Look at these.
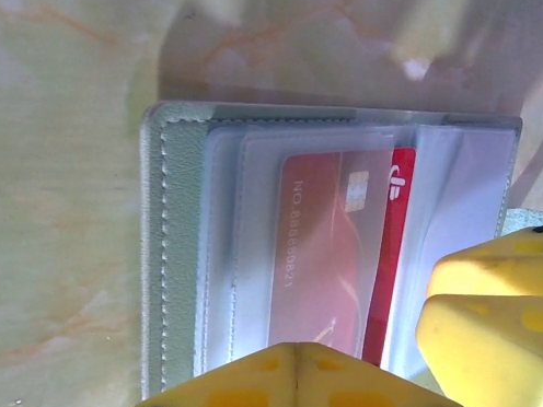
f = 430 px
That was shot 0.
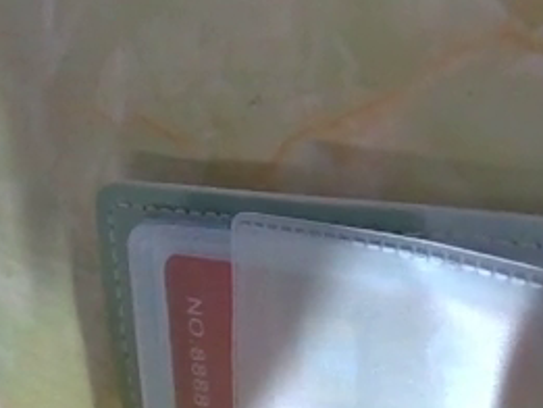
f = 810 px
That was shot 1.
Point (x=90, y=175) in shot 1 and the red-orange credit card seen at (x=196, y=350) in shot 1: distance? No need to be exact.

around 0.04 meters

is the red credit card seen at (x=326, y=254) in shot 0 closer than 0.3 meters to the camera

yes

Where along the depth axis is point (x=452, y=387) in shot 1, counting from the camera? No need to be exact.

around 0.09 meters

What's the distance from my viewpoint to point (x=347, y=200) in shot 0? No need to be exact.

around 0.11 meters

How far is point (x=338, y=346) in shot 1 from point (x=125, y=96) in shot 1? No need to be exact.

around 0.06 meters

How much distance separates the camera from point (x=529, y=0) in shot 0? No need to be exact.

around 0.16 meters

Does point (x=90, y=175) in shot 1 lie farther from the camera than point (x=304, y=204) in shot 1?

yes

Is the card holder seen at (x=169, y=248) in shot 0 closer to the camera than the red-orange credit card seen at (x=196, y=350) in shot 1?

yes

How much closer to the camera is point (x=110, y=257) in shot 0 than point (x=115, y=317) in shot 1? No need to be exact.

0.06 meters

